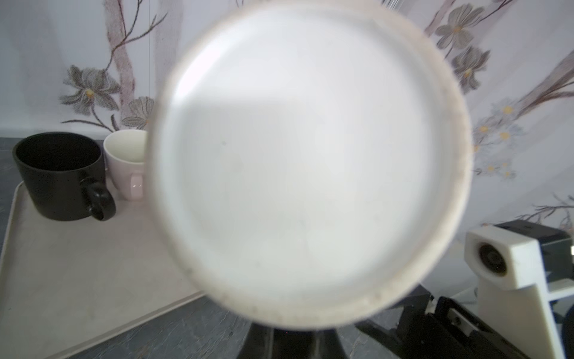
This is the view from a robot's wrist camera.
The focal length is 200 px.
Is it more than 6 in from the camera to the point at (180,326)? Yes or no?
yes
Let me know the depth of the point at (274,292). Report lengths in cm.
6.9
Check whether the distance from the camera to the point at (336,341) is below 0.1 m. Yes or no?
yes
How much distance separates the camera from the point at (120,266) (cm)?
29.4
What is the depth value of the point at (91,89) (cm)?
40.5
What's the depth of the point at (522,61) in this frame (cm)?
44.5
